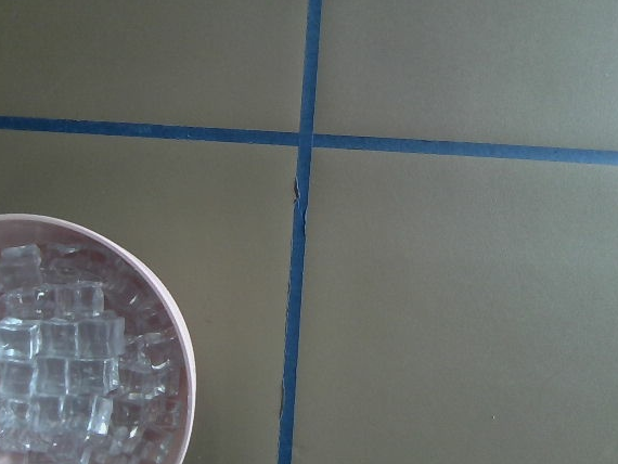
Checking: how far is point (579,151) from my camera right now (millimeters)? 373 mm, roughly.
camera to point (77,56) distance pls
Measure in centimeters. Somewhere near 37.6 cm.
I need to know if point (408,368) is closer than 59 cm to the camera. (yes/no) yes
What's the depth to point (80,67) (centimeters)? Point (80,67) sits about 37.5 cm away.
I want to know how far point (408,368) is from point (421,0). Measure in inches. Roughly 10.8 in in a straight line.
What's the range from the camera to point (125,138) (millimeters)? 375 mm from the camera.
